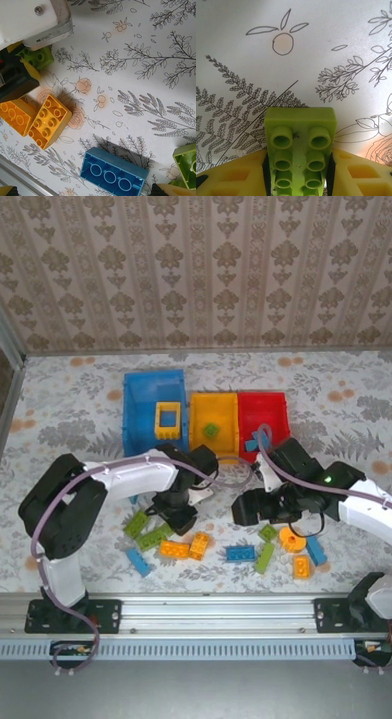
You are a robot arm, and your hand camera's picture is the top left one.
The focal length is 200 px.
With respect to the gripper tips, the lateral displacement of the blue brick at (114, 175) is 3.2 centimetres right.
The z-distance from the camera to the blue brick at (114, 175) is 19.7 centimetres.
